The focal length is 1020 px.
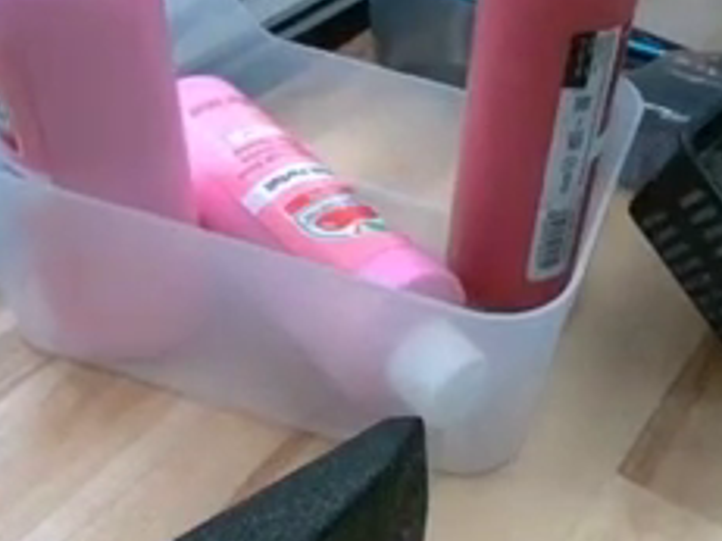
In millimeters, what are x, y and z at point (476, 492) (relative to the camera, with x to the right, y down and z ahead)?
(36, 69, 317)

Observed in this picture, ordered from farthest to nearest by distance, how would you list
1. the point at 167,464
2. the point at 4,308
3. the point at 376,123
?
1. the point at 376,123
2. the point at 4,308
3. the point at 167,464

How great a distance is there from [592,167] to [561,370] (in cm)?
7.5

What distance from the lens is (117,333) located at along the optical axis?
1.104 ft

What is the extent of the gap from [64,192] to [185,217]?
50 millimetres

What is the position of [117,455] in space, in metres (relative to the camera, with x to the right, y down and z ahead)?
(-0.070, 0.056, 0.332)

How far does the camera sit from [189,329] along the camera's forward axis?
324 millimetres

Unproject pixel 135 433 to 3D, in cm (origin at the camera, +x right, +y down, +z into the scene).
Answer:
(-6.6, 5.0, 33.8)

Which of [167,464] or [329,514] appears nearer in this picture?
[329,514]

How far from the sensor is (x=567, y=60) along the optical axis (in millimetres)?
296

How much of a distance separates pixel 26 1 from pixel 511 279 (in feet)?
0.549

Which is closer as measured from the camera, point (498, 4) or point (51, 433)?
point (498, 4)

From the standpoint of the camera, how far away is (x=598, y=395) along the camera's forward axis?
0.346 m

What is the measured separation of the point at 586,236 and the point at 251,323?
0.342 ft

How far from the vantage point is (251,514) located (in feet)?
0.281

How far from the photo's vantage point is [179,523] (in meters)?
0.314

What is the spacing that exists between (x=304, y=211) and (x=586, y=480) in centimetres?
12.4

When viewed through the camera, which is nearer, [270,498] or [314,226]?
[270,498]

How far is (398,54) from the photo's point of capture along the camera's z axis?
0.481 meters

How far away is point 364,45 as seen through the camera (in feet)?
1.640

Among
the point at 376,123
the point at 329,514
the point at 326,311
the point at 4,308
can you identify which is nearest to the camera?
the point at 329,514

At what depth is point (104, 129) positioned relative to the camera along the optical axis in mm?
297

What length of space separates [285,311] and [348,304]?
0.020m
